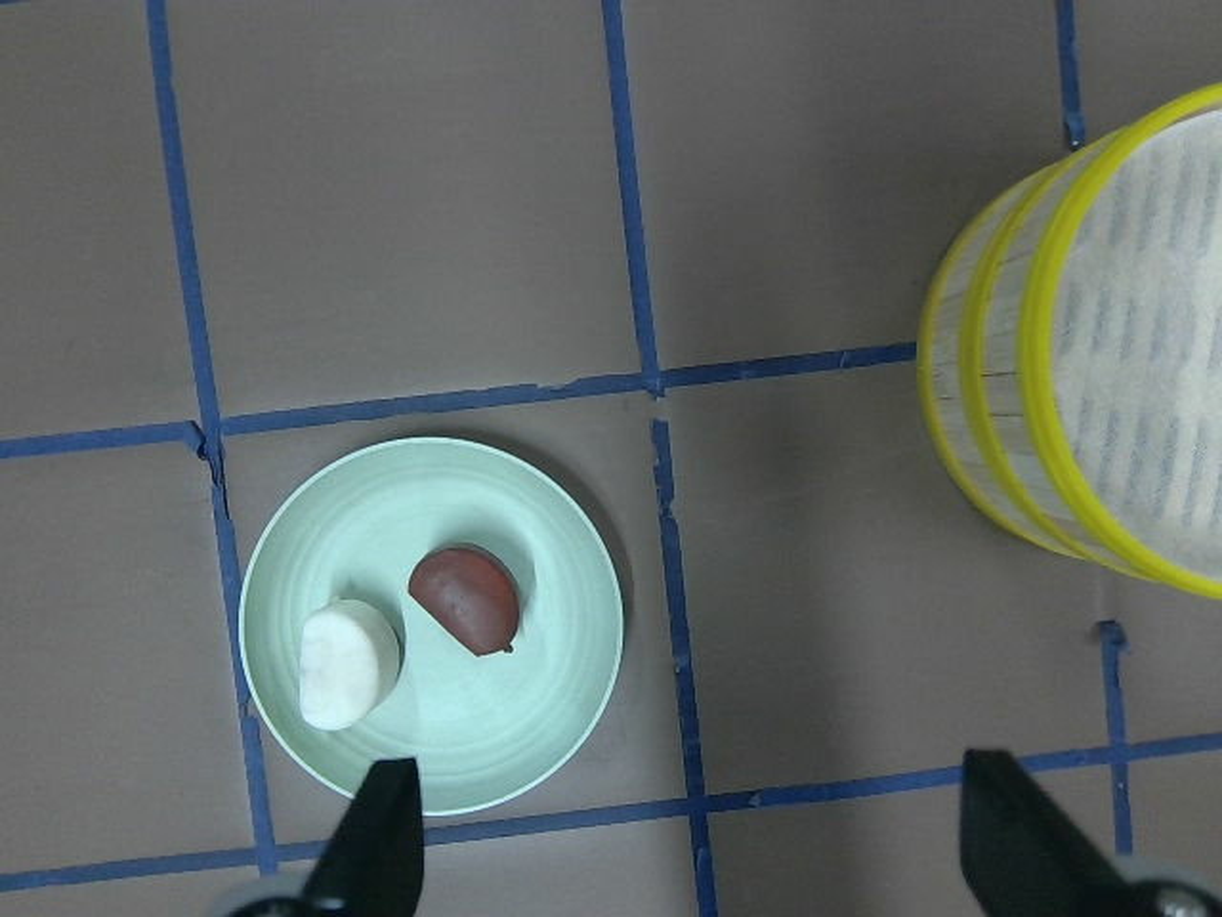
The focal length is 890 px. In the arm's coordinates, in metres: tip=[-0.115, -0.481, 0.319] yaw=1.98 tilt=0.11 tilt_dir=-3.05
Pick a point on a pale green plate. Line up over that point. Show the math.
Pale green plate: at (489, 725)
Where the gripper would land: (624, 561)
Offset right in the image: about -0.076 m
Offset up in the image: about -0.088 m
Image right, in the arm's axes = (cos(yaw), sin(yaw)) = (cos(1.98), sin(1.98)) = (-0.398, 0.917)
Image up, in the arm's axes = (-sin(yaw), cos(yaw)) = (-0.917, -0.398)
Move = offset right * image right + offset up * image up = -0.076 * (-0.398, 0.917) + (-0.088) * (-0.917, -0.398) = (0.111, -0.035) m
Target = tip + move = (-0.115, -0.481) + (0.111, -0.035) = (-0.004, -0.516) m
Distance to move = sqrt(0.111^2 + (-0.035)^2) = 0.116 m
Lined up to begin with (within 0.02 m)? 0.116 >= 0.02, so no
